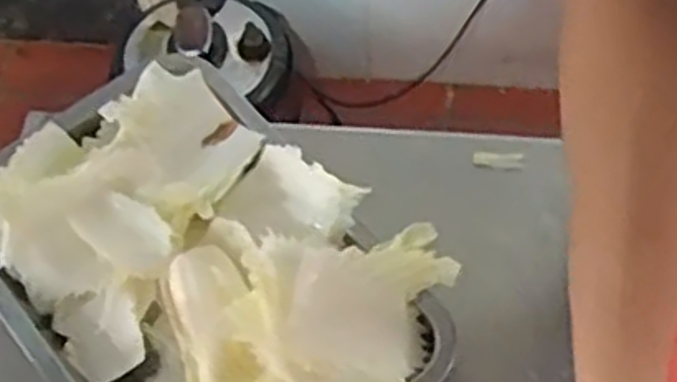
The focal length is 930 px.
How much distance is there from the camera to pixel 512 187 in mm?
639

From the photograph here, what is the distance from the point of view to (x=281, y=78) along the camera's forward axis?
1470mm

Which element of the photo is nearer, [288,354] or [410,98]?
[288,354]

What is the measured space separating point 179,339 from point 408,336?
13.7 centimetres

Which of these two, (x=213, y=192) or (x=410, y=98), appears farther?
(x=410, y=98)

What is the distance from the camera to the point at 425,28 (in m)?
1.526

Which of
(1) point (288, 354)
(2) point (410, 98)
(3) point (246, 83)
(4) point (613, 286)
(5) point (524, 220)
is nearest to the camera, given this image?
(4) point (613, 286)

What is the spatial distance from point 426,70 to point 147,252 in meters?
1.036

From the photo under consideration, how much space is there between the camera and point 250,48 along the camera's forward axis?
143.0cm

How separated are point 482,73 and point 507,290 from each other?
1.087 metres

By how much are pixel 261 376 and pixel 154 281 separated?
91 mm

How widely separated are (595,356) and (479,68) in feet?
4.285

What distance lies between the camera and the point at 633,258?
14.94 inches

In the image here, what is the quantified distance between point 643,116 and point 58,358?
37.9 centimetres

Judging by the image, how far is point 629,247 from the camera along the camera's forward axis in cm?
38.2

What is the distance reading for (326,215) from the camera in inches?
22.93

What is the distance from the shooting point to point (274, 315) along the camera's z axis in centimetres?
51.6

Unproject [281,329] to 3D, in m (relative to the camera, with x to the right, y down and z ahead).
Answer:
(-0.032, 0.077, 0.513)

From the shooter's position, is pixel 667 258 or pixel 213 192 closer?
pixel 667 258

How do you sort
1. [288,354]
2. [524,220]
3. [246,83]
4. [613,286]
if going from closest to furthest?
[613,286] → [288,354] → [524,220] → [246,83]

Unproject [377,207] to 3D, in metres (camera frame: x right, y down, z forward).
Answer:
(0.026, 0.011, 0.633)

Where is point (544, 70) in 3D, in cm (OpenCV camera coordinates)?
(37.2, -21.8, 169.4)

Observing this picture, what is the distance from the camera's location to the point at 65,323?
1.930ft
